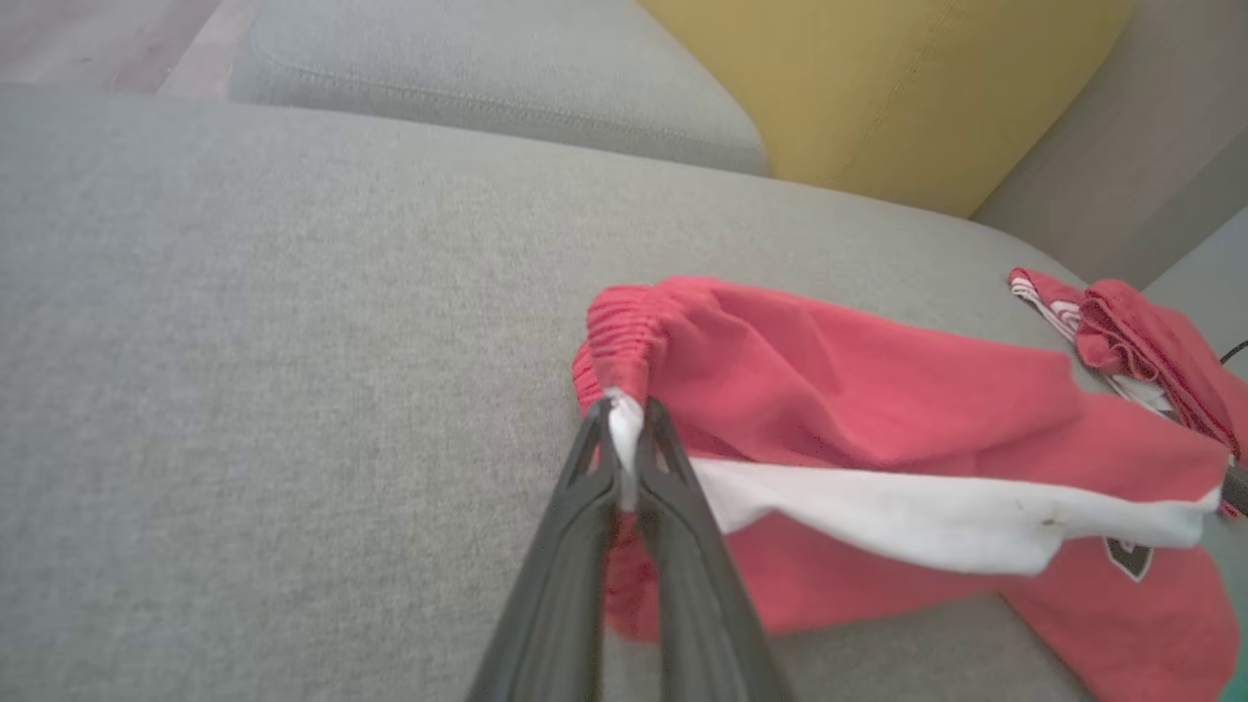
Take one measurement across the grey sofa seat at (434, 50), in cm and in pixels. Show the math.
Real size ~ 50.2 cm
Opposite edges: (254, 25), (726, 91)
Size in the image = sqrt((726 - 254)**2 + (91 - 25)**2) = 477 px
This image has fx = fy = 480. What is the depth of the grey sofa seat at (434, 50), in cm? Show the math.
Distance = focal length * real size / size in the image = 480 * 50.2 / 477 = 50.5 cm
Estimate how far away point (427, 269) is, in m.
0.185
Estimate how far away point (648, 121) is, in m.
0.489
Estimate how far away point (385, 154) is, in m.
0.240
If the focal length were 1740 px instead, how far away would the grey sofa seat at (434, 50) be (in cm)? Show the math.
Distance = focal length * real size / size in the image = 1740 * 50.2 / 477 = 183.1 cm
